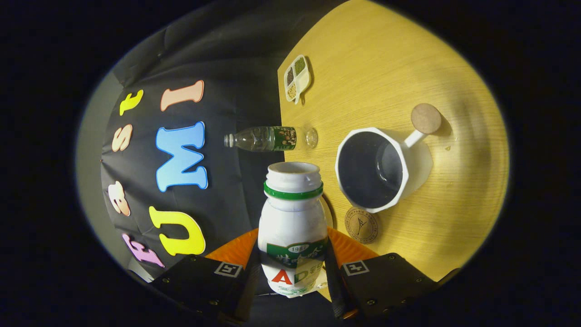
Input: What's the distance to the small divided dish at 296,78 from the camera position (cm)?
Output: 37.9 centimeters
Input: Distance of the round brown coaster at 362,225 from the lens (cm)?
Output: 21.7 centimeters
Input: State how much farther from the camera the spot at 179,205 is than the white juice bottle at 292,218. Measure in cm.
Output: 42.4 centimeters
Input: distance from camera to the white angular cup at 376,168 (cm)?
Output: 15.7 centimeters
